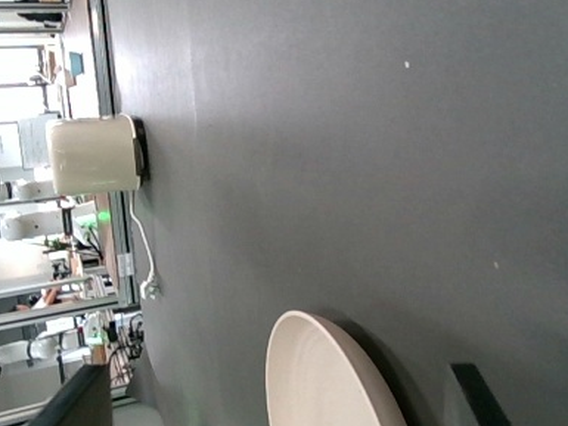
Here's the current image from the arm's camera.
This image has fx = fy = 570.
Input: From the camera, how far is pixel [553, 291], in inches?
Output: Pixel [553, 291] sits about 7.9 inches away.
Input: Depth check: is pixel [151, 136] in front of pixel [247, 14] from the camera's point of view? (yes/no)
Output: no
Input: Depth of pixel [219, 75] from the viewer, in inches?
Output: I'd say 21.7 inches.
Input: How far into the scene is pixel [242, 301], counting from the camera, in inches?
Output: Close to 22.5 inches.
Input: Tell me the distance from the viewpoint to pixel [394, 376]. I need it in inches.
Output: Its depth is about 12.3 inches.
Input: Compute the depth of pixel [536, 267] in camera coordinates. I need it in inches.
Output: Somewhere near 8.1 inches.
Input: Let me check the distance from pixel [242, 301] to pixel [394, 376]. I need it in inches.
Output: They're about 10.9 inches apart.
